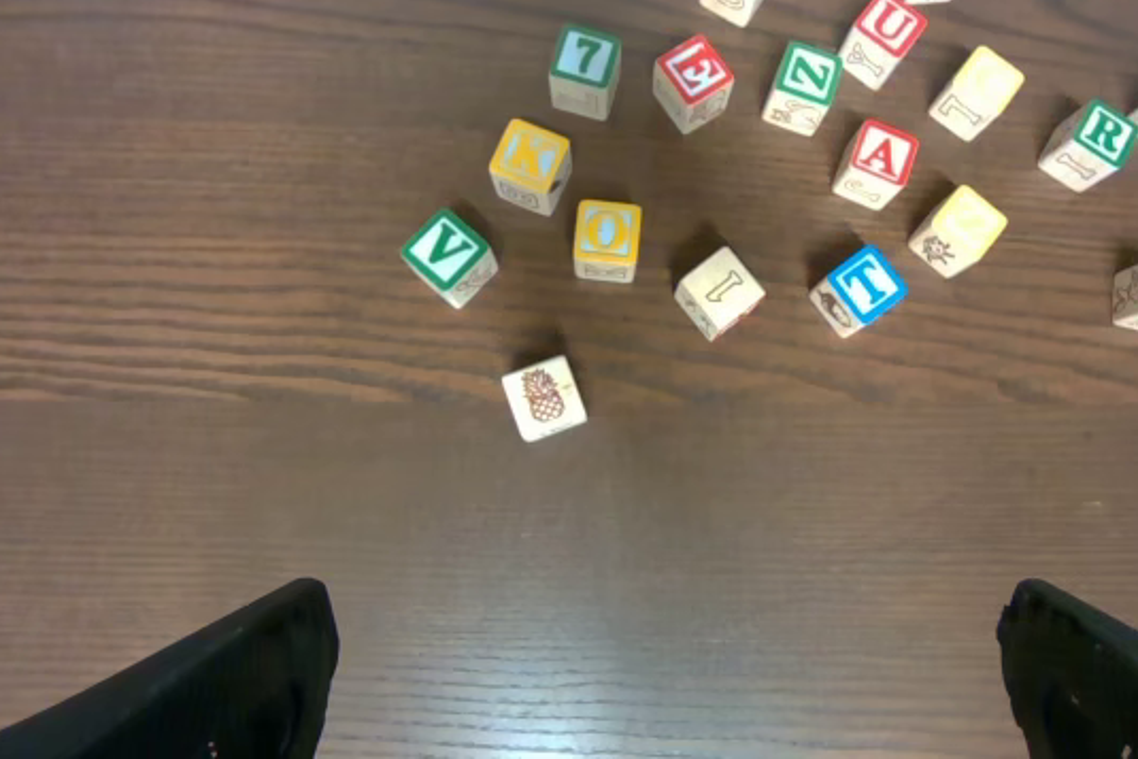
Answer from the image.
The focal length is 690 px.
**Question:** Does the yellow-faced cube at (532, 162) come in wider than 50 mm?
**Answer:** No.

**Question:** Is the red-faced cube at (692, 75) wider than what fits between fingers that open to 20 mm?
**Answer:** Yes.

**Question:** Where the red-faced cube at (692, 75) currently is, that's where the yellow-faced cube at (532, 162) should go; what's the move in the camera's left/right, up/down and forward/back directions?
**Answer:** Right: 76 mm, then up: 48 mm, then forward: 15 mm.

